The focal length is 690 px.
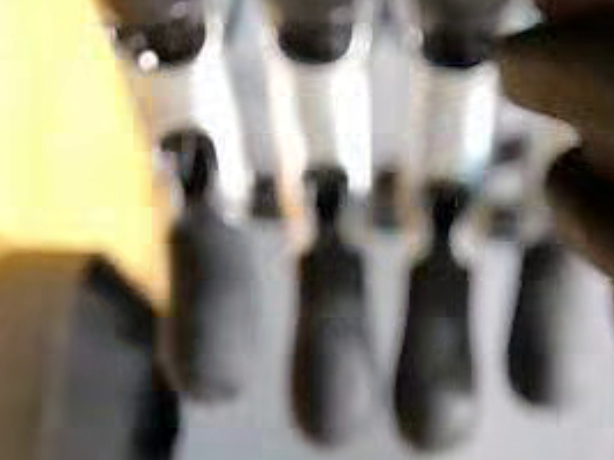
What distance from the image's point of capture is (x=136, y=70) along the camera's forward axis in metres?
0.114

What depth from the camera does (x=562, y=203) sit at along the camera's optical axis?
0.071m

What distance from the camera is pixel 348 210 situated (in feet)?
0.461

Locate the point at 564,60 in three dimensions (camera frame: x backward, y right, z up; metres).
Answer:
(-0.060, 0.022, 0.014)

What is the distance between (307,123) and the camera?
122 millimetres

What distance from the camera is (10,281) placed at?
260mm

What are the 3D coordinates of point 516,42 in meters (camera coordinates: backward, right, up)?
(-0.071, 0.021, 0.018)

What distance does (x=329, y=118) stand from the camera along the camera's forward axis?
0.121m

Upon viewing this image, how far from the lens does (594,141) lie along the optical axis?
64 millimetres

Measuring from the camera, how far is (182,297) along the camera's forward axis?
12.7 centimetres

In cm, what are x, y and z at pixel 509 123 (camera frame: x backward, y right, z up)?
(-13.1, 3.8, 2.0)

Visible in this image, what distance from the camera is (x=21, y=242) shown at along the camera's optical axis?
0.297 m

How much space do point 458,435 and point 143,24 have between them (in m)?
0.103
